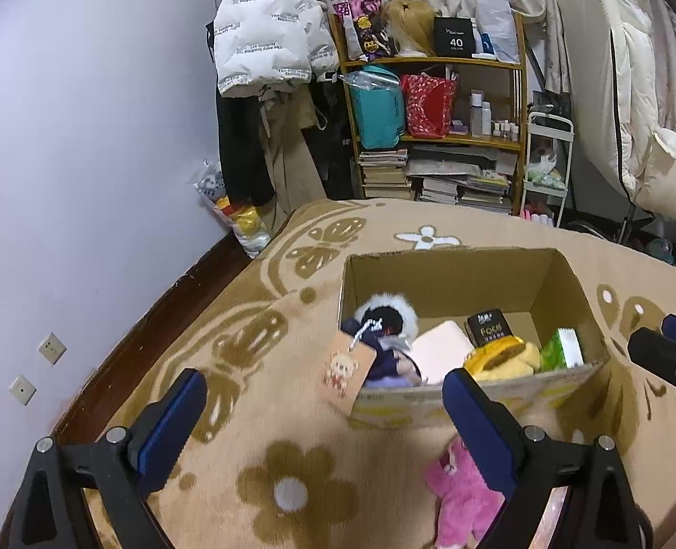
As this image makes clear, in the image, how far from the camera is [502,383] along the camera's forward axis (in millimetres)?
180

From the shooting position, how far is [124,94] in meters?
0.702

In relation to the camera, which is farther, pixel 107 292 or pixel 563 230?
pixel 107 292

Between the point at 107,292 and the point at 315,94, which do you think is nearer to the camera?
the point at 107,292

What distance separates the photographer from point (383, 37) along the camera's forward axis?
849mm

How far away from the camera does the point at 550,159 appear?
0.885m

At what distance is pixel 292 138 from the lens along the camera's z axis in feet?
3.495

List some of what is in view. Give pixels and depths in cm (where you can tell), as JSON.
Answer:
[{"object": "pink plush", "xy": [464, 497], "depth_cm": 17.2}, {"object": "wooden shelf", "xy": [433, 61], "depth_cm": 82.4}, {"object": "open cardboard box", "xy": [449, 258], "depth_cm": 29.0}, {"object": "yellow plush", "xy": [508, 363], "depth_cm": 22.9}, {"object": "wall", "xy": [65, 166]}, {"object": "green tissue pack", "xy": [564, 349], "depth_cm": 21.2}]

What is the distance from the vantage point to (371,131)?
103.5 cm

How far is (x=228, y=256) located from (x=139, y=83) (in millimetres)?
910

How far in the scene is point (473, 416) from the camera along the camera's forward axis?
8.0 centimetres

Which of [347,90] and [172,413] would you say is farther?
[347,90]

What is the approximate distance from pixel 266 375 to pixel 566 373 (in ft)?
1.039

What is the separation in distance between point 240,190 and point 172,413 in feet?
3.692

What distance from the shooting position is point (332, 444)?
0.262 metres

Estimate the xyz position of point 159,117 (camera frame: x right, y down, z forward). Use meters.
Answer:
(-0.673, -0.617, 0.866)

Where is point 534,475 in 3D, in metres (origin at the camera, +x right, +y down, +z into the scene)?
(0.048, 0.048, 0.047)

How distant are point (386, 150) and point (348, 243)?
0.743m
